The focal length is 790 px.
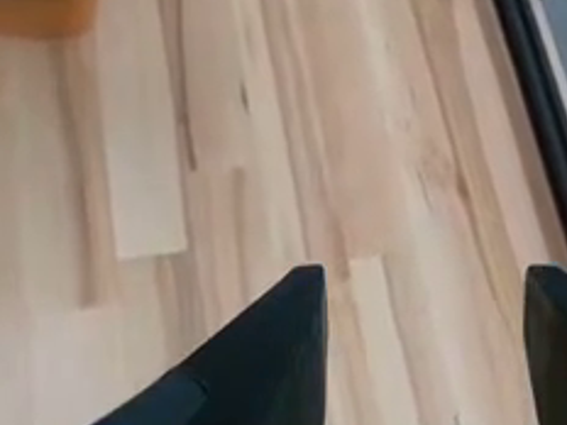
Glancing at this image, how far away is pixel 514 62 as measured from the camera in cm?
57.1

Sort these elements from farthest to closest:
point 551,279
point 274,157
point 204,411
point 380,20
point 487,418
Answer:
point 380,20 → point 274,157 → point 487,418 → point 551,279 → point 204,411

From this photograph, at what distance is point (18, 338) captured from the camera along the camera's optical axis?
0.45 m

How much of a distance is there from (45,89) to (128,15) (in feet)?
0.25

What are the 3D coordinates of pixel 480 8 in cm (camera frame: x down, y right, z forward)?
(-15.5, 15.0, 58.4)

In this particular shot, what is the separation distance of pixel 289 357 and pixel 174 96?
455 millimetres

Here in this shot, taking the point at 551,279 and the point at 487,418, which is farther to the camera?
the point at 487,418

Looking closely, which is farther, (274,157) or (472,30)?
(472,30)

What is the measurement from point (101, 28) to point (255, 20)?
102 mm

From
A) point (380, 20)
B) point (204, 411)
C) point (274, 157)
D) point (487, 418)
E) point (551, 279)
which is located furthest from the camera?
point (380, 20)

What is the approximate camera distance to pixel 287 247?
19.52 inches

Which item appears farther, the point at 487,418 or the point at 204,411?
the point at 487,418

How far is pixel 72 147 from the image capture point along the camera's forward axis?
1.625 feet

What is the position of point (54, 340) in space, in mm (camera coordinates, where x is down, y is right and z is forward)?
(70, -124, 456)

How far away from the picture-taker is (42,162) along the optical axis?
489 millimetres

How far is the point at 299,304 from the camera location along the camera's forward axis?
91 millimetres

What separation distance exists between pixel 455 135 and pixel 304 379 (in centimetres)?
48.3

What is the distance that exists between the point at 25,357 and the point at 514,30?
396 mm

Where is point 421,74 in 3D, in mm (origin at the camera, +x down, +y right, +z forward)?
(-99, 99, 555)

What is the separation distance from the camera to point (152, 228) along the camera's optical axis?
0.49 meters

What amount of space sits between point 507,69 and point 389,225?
160 millimetres

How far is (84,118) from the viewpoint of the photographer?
1.651 feet

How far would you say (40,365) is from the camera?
0.45 m
